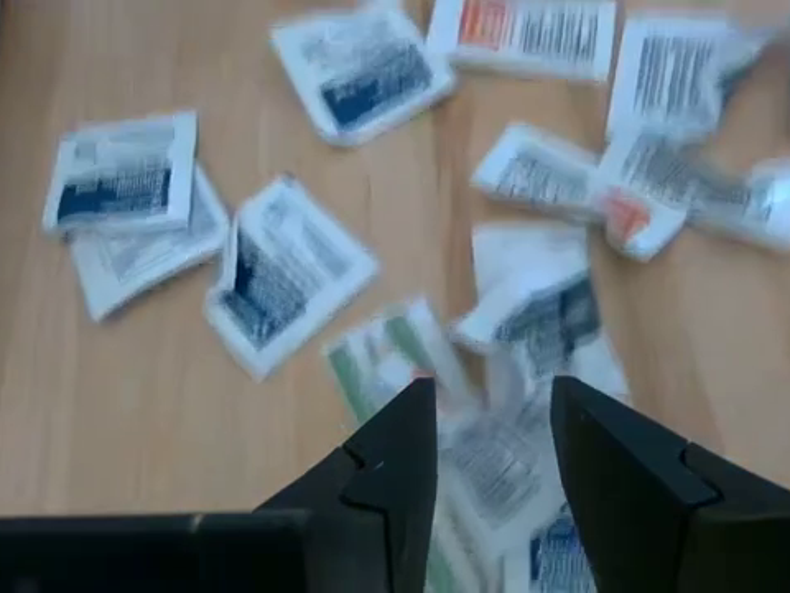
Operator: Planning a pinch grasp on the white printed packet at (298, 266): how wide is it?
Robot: 0.049 meters.
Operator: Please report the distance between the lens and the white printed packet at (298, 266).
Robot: 0.166 meters.
